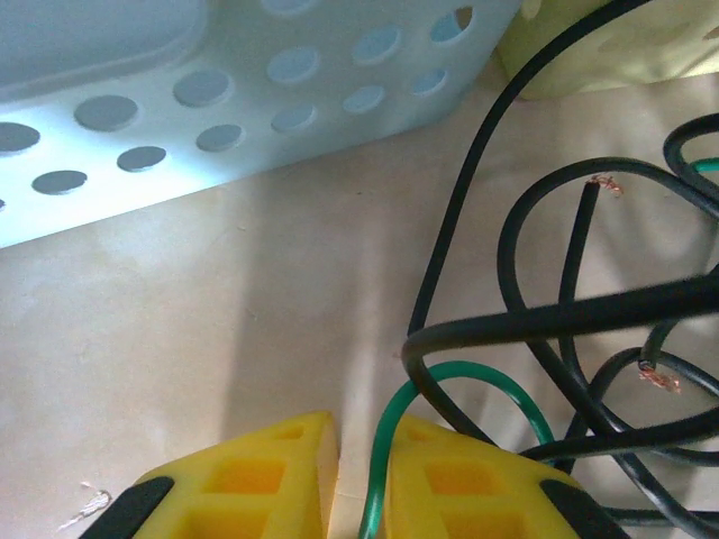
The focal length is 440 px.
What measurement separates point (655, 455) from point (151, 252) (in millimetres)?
125

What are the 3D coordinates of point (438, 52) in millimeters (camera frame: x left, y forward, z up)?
(-16, 82, 41)

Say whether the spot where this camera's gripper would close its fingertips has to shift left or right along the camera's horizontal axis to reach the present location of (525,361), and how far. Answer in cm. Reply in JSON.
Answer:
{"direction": "right", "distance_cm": 4.0}

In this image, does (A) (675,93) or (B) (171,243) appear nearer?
(B) (171,243)

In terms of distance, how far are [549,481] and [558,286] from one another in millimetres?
57

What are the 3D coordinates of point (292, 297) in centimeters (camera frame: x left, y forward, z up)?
(1.4, 10.1, -0.5)

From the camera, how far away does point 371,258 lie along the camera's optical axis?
106 millimetres

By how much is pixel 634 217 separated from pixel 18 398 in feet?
0.497

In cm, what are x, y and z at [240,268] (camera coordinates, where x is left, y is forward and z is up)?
(2.6, 10.2, 0.1)

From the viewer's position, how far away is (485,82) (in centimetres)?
12.3

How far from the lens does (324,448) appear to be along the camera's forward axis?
82 mm

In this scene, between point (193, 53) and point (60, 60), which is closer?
point (193, 53)

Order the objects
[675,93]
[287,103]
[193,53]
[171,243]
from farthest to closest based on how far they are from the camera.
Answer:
1. [675,93]
2. [171,243]
3. [287,103]
4. [193,53]

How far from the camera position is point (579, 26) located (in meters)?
0.097

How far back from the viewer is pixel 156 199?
0.330 feet

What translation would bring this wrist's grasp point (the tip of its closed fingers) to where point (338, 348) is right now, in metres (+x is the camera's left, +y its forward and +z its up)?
(0.004, 0.006, 0.017)

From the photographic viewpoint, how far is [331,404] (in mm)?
96

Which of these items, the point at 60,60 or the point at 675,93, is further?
the point at 675,93

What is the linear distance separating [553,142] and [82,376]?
0.129 meters

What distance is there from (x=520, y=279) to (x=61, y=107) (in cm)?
9.8

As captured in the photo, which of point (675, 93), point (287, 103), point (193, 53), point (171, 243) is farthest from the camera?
point (675, 93)

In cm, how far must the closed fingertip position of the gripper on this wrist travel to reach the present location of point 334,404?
0.8

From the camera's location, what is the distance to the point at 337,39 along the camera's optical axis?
68 mm

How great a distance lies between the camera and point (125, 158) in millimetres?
80

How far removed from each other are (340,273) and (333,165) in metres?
0.028

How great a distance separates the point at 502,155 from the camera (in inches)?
4.60

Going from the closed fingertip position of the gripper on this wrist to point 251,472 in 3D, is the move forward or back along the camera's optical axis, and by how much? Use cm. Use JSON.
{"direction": "back", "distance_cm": 2.1}
